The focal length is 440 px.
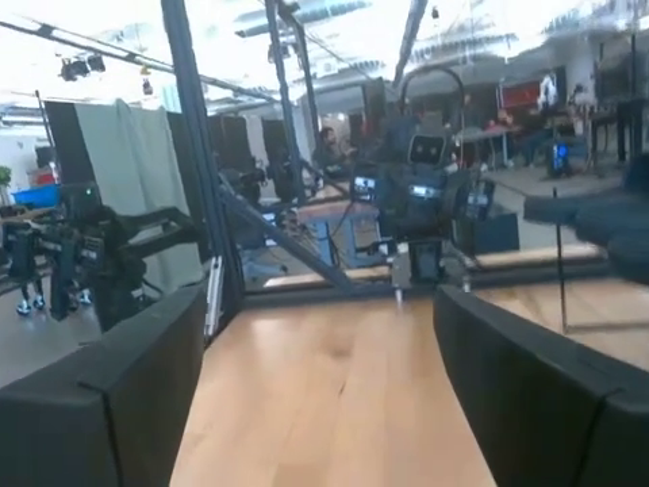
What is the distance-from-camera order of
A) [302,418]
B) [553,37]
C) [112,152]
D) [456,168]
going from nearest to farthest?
[302,418] < [456,168] < [112,152] < [553,37]

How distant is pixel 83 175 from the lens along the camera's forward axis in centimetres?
289.9

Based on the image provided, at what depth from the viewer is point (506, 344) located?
0.270 feet

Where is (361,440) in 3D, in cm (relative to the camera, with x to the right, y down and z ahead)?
(3.4, 18.5, 42.0)

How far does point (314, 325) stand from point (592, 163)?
557.0cm

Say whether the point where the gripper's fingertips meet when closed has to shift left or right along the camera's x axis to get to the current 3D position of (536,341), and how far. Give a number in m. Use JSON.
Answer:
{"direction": "right", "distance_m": 0.038}

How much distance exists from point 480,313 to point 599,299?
0.650 metres

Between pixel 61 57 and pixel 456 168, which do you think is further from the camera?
pixel 61 57

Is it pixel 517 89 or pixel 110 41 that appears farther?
pixel 517 89

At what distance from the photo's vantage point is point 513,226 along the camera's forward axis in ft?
7.928

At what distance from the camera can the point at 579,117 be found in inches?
203.37

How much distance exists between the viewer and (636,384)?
0.068 meters

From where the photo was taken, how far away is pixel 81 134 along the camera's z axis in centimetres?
290.3

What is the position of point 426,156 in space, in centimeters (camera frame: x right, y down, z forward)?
(14.0, -12.2, 63.0)

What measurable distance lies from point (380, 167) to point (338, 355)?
26.0cm

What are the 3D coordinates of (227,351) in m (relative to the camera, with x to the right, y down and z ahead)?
(-0.147, 0.162, 0.653)

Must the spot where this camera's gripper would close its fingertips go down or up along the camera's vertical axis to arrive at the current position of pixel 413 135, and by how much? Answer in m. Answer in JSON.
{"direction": "up", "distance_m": 0.173}

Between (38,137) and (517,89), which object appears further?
(517,89)

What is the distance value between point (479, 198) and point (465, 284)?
186 mm

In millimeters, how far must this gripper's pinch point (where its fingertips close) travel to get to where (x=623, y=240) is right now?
277

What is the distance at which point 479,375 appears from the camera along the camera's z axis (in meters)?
0.091

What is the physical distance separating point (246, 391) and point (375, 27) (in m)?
4.931

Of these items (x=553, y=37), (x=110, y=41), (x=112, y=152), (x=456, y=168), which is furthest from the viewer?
(x=553, y=37)

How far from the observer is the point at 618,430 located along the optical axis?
61mm

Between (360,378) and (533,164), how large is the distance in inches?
214.20

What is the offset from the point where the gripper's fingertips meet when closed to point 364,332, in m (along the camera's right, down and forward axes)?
(0.057, 0.110, 0.538)

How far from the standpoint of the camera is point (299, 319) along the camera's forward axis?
2.405 ft
